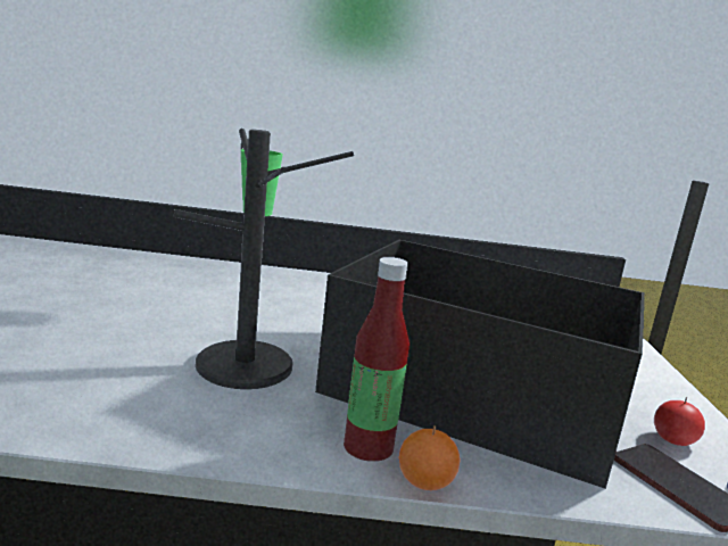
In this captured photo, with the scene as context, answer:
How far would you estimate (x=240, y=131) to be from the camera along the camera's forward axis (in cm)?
95.5

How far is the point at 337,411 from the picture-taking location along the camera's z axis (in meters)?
0.809

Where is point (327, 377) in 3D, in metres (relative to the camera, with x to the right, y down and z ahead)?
(-0.050, 0.141, 0.836)

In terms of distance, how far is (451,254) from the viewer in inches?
39.18

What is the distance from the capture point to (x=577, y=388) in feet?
2.298

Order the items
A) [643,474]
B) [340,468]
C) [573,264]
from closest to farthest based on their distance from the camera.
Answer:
1. [340,468]
2. [643,474]
3. [573,264]

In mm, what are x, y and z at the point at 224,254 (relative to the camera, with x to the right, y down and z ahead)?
(-309, -42, 1369)

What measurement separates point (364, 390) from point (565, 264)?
0.817m

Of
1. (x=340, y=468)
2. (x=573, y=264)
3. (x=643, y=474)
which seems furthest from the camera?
(x=573, y=264)

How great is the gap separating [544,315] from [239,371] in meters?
0.466

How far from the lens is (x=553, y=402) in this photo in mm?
715

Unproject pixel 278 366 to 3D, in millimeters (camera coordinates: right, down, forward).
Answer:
(-122, 133, 879)

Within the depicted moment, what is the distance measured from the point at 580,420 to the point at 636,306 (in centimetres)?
26.9

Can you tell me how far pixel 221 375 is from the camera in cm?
83.4

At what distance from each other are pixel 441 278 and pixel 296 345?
0.259 m

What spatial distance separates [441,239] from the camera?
4.425ft

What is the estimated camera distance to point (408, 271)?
3.385 feet

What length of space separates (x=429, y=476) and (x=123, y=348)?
0.507 m

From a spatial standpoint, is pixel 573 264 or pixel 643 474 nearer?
pixel 643 474

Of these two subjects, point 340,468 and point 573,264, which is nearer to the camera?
point 340,468

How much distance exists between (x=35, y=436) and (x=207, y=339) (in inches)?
12.69

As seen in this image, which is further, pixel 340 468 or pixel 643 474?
pixel 643 474

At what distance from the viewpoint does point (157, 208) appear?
52.84 inches
